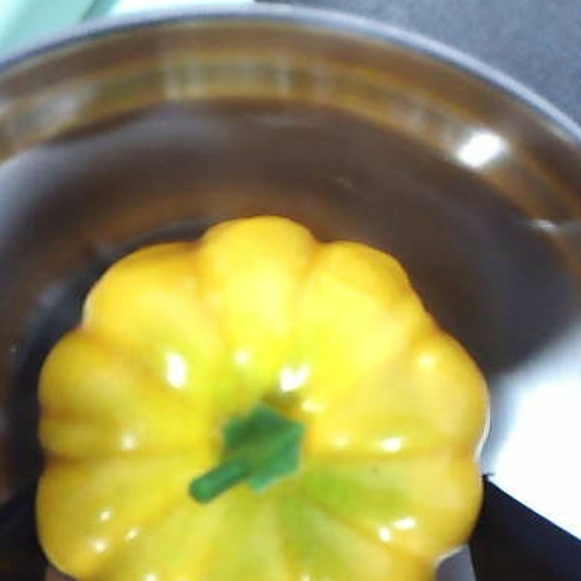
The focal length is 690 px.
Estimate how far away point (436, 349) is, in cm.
9.9
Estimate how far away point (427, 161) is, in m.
0.112
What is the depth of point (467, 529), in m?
0.098
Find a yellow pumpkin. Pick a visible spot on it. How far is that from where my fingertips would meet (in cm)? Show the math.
Where the fingertips would meet: at (262, 503), depth ≈ 12.3 cm
Yellow pumpkin: at (247, 432), depth ≈ 9.5 cm
Ahead = object depth - fingertip depth = 9.5 - 12.3 = -2.8 cm
Right of the fingertips ≈ -0.2 cm
Down from the fingertips ≈ -1.7 cm
Distance = √(ahead² + right² + down²) = √((-2.8)² + (-0.2)² + (-1.7)²) = 3.3 cm
